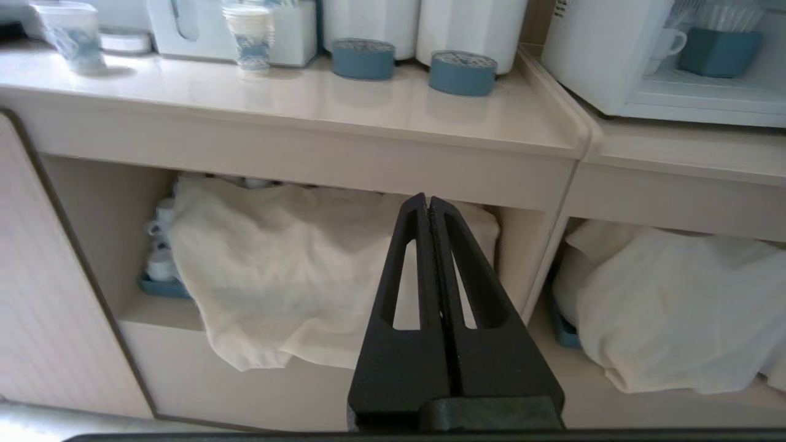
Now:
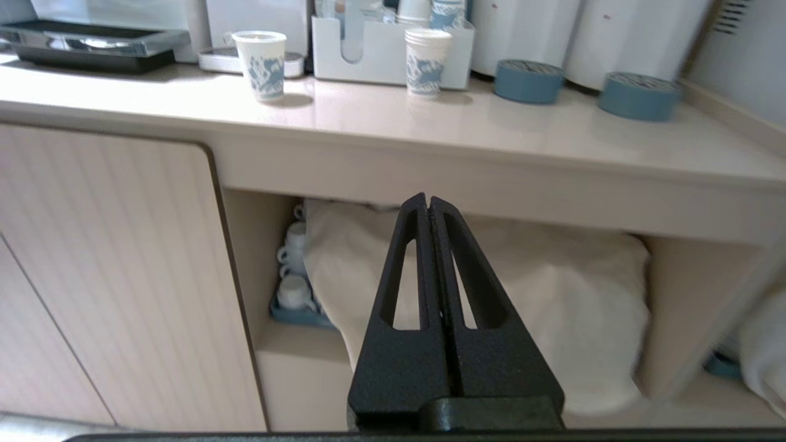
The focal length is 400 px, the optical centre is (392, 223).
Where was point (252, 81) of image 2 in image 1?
[62, 52]
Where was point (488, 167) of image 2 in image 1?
[269, 134]
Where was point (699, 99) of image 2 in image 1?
[532, 78]
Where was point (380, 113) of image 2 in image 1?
[189, 85]
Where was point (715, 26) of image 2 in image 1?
[554, 9]
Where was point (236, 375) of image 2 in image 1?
[103, 344]
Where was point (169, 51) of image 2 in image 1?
[14, 26]
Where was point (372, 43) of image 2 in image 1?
[205, 21]
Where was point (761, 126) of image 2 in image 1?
[553, 100]
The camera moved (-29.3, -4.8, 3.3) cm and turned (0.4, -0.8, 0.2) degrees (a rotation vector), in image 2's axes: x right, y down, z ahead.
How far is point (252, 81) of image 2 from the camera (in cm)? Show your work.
In image 1: (62, 52)
Lens distortion: small
Without the rotation = (62, 52) rotated by (-0.4, 0.8, -0.2) degrees = (72, 58)
Shift in x = 72 − 252 = -180 px
Pixels from centre = 72 − 392 = -320 px
Depth = (focal length × move right − pixels from centre × move ahead) ÷ shift = (400 × (-29.3) − (-320) × 3.3) ÷ (-180) = (-11720 − (-1056)) ÷ (-180) = -10664 ÷ (-180) = 59.2 cm
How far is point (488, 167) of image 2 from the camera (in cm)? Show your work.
In image 1: (269, 134)
Lens distortion: small
Without the rotation = (269, 134) rotated by (-0.4, 0.8, -0.2) degrees = (275, 138)
Shift in x = 275 − 488 = -213 px
Pixels from centre = 275 − 392 = -117 px
Depth = (focal length × move right − pixels from centre × move ahead) ÷ shift = (400 × (-29.3) − (-117) × 3.3) ÷ (-213) = (-11720 − (-386.1)) ÷ (-213) = -11333.9 ÷ (-213) = 53.2 cm
